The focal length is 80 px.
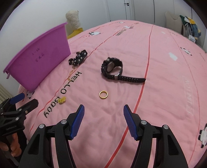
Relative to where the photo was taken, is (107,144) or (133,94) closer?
(107,144)

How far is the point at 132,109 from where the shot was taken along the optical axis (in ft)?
0.554

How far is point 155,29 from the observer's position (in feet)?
1.857

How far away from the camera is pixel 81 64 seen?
301mm

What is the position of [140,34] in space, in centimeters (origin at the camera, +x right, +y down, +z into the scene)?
(26.9, -40.3, 44.5)

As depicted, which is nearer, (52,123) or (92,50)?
(52,123)

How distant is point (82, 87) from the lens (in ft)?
0.755

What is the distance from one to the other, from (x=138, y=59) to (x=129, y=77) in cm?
12.3

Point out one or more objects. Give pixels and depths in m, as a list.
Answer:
- pink quilt (161,90): 0.181 m

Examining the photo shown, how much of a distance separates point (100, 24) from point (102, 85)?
2856 millimetres

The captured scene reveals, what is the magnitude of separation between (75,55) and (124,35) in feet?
1.130

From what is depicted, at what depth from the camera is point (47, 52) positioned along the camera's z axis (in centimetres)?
24.8

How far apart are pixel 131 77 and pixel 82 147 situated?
210 mm

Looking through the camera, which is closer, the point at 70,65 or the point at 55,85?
the point at 55,85

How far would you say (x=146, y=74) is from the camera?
0.222 m

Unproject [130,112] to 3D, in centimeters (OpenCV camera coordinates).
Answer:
(3.3, 3.1, 9.2)

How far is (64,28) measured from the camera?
0.831 ft

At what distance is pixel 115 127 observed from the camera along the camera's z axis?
15.1 centimetres
